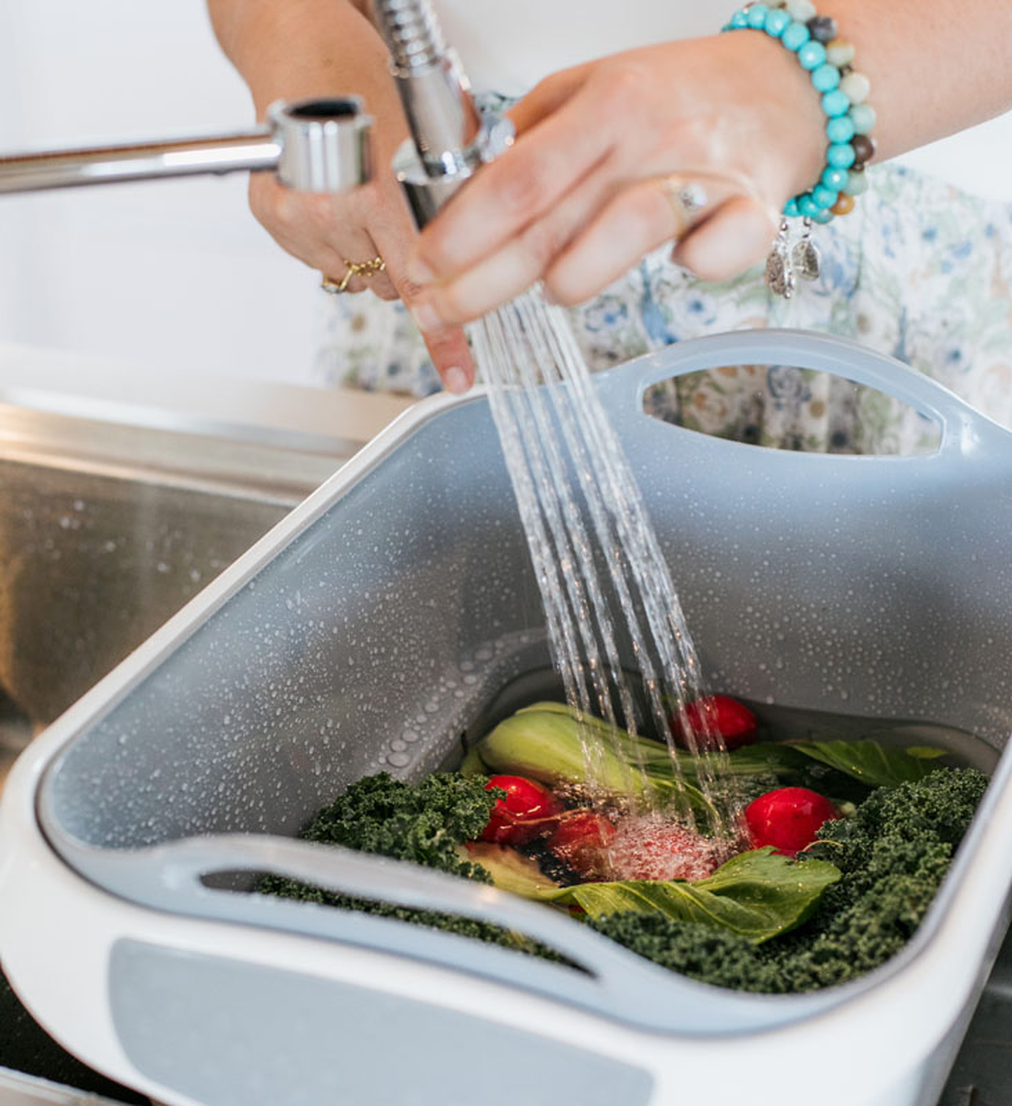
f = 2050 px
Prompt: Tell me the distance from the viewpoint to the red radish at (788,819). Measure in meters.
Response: 0.754 m

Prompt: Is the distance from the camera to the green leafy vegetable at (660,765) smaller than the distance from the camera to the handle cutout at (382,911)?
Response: no

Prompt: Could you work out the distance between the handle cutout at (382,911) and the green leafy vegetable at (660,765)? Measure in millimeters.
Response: 183 mm

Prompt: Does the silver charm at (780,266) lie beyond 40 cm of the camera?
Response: yes

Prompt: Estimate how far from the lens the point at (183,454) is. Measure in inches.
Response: 36.8 in

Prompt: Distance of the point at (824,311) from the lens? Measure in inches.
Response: 37.0 in

